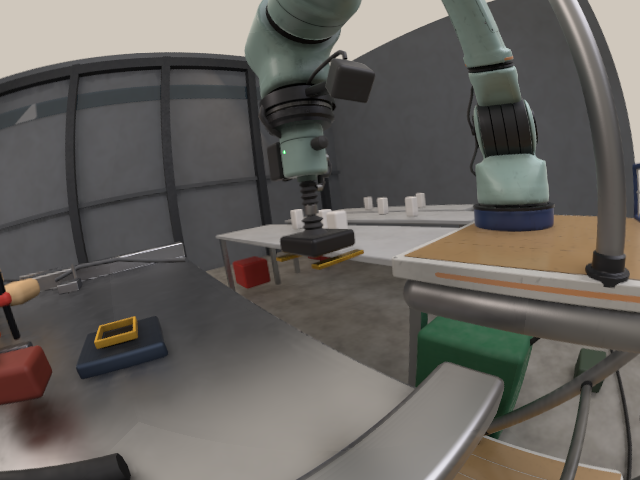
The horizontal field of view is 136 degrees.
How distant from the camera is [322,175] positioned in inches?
9.64

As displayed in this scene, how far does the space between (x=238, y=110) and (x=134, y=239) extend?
10.418 ft

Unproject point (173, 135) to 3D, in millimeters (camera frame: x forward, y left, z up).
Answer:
(4100, 2641, 1884)

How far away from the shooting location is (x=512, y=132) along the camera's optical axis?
35.5 cm

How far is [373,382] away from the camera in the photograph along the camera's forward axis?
27.1 cm

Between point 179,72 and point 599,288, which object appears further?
point 179,72

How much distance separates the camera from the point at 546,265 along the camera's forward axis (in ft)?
0.674

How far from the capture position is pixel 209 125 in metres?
4.501

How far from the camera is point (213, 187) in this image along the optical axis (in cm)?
467.2

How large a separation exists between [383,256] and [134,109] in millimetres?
4936

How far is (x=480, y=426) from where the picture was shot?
13.4 centimetres

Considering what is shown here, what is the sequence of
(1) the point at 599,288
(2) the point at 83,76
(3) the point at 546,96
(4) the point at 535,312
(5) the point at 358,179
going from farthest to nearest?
(5) the point at 358,179
(2) the point at 83,76
(3) the point at 546,96
(4) the point at 535,312
(1) the point at 599,288

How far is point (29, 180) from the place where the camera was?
2475 mm

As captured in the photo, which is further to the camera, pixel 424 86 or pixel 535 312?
pixel 424 86

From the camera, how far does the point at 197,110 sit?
4.315m

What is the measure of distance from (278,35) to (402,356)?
176.6 centimetres

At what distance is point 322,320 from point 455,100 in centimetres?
416.0

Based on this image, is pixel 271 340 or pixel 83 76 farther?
pixel 83 76

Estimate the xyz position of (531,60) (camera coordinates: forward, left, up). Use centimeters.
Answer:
(252.3, -321.9, 273.2)

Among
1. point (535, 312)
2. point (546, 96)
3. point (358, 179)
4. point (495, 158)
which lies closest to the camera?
point (535, 312)

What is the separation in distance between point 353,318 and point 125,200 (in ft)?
13.384

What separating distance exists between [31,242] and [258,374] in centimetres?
519.8

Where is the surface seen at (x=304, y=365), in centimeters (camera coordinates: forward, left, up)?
(32.3, 2.0, -16.3)
